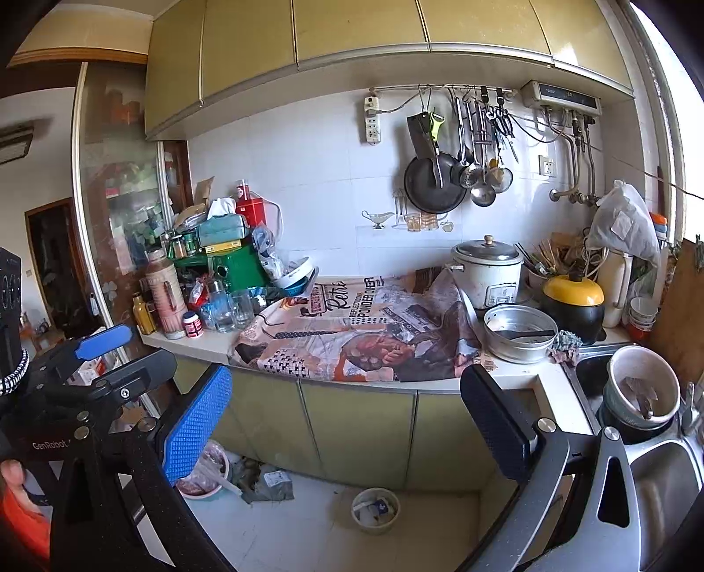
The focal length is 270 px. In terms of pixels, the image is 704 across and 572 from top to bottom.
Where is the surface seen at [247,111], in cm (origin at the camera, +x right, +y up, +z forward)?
(-41.8, 78.3, 93.9)

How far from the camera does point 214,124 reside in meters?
1.013

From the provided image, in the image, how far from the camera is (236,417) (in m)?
0.964

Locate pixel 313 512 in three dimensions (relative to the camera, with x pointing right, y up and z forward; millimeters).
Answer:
(-132, -966, 884)

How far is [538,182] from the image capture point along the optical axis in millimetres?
817

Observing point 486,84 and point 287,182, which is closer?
point 486,84

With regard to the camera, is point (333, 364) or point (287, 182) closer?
point (333, 364)

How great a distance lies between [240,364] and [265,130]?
98.4cm

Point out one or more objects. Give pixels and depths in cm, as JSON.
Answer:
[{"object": "small round bin", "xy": [375, 509], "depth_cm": 79.0}, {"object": "white label", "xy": [269, 482], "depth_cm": 98.9}]

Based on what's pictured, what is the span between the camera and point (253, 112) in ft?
3.249

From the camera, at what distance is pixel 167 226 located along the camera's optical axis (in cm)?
114.7

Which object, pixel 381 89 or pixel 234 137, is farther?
pixel 234 137

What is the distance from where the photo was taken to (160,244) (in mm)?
1131

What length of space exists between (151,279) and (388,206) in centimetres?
94.5

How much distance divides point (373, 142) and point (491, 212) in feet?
1.775

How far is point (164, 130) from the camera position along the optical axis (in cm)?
85.0

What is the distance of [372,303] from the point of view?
1.015 metres

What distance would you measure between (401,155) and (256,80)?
610mm
